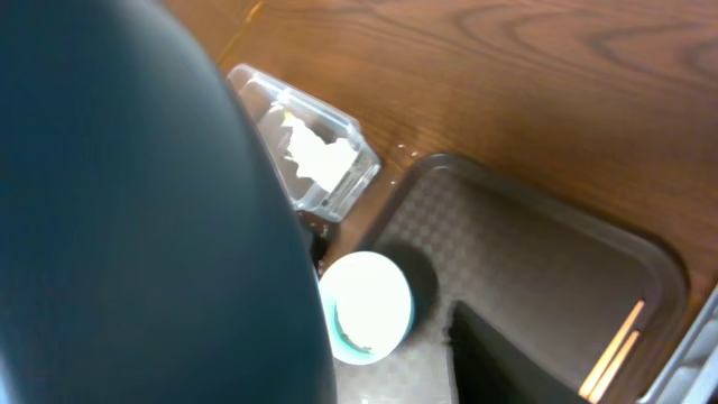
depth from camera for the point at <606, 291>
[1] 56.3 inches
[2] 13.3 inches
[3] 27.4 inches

[2]

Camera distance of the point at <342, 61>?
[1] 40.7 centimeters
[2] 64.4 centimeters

[2]

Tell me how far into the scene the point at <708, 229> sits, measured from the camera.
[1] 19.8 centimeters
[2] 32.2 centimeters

[2]

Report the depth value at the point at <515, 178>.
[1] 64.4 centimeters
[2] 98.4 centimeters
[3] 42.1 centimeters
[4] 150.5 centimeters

[3]

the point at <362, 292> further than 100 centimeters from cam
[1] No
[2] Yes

[1]

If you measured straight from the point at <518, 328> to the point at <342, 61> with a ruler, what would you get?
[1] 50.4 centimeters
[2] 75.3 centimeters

[1]

